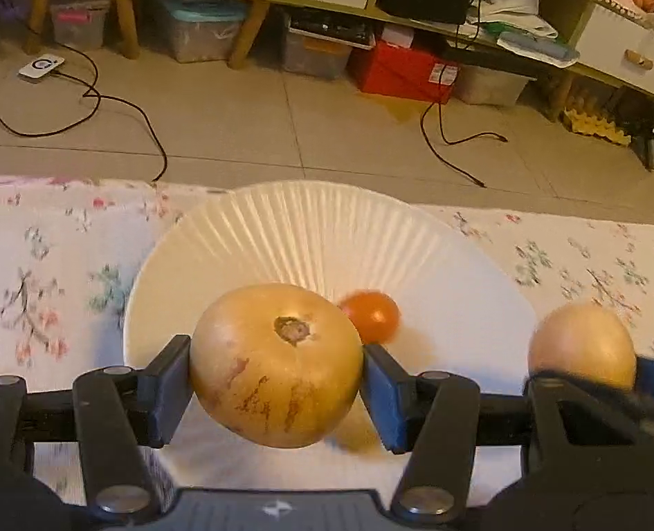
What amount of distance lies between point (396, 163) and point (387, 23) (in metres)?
0.33

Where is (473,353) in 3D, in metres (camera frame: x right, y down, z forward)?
(0.078, 0.047, 0.264)

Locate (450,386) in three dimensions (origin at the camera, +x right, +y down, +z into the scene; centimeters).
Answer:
(2.6, 2.5, 10.4)

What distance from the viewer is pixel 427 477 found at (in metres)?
0.07

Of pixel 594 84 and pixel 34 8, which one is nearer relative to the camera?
pixel 34 8

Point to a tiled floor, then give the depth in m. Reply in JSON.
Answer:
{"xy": [292, 131], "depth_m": 0.936}

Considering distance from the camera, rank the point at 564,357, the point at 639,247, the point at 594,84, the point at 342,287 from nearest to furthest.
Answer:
1. the point at 564,357
2. the point at 342,287
3. the point at 639,247
4. the point at 594,84

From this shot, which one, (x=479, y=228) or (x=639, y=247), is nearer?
(x=479, y=228)

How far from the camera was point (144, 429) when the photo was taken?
0.10m

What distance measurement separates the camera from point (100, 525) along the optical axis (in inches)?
2.12

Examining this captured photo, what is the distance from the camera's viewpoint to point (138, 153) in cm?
78.5

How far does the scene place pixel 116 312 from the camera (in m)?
0.24

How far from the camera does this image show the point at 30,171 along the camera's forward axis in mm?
694

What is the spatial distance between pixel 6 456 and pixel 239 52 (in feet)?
3.49

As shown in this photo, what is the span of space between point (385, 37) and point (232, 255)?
3.046ft

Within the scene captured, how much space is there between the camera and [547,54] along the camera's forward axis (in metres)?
1.04

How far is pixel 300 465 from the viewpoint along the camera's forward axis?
0.664 feet

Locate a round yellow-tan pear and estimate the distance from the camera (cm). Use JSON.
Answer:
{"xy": [277, 364], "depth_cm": 12.9}

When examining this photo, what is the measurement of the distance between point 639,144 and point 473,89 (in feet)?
2.19
